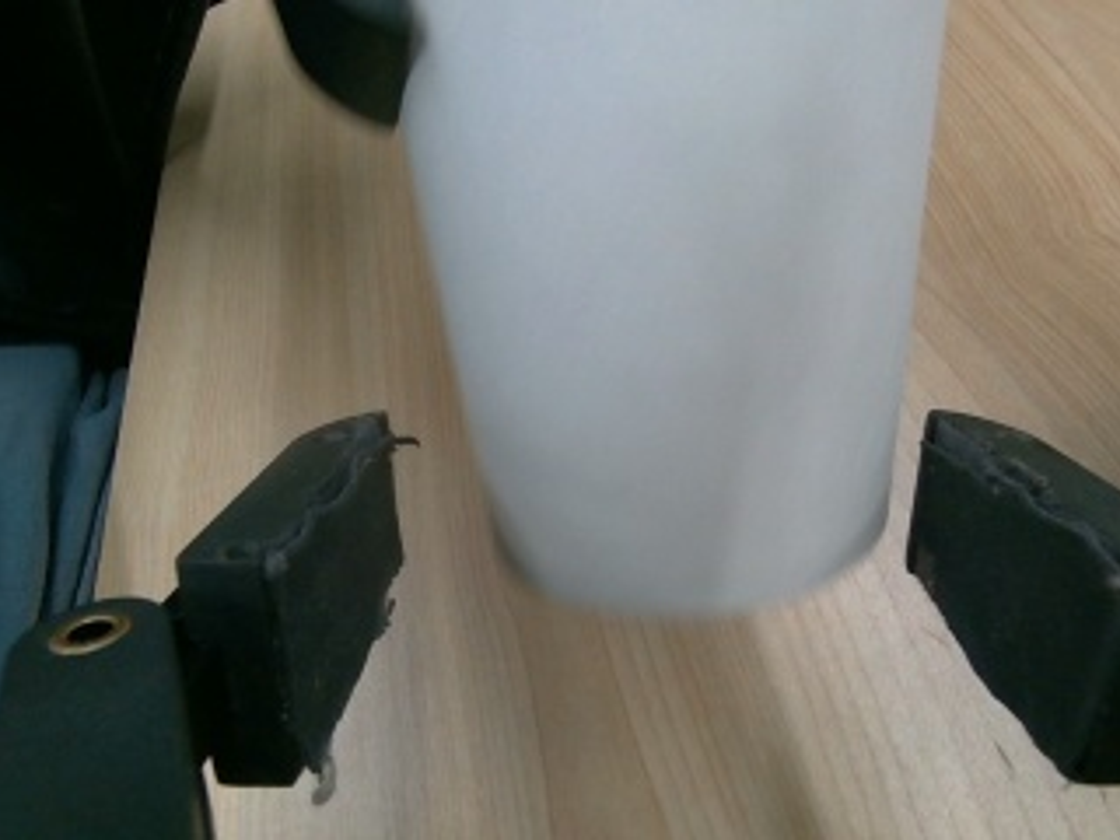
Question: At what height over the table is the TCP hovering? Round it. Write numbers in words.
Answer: Eight centimetres

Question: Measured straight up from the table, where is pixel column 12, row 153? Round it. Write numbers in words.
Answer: Two centimetres

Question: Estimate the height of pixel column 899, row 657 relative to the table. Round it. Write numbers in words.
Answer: Zero centimetres

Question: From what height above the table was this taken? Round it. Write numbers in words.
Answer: Seventeen centimetres

